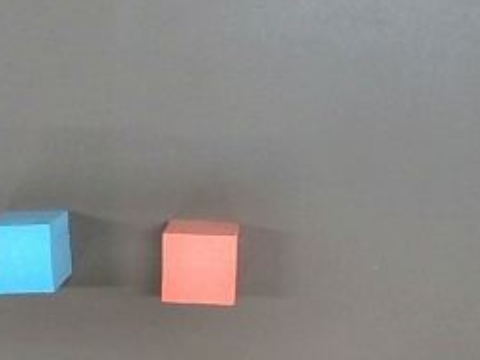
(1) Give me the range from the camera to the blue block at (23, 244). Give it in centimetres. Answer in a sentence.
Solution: The camera is separated from the blue block at (23, 244) by 60.2 centimetres.
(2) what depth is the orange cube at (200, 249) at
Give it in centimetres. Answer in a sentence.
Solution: Relative to the camera, the orange cube at (200, 249) sits at a depth of 60.6 centimetres.
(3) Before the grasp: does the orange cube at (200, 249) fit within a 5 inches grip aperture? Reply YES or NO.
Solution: YES
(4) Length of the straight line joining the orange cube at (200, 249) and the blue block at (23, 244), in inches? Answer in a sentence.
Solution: As the crow flies, the orange cube at (200, 249) to the blue block at (23, 244) is 5.8 inches.
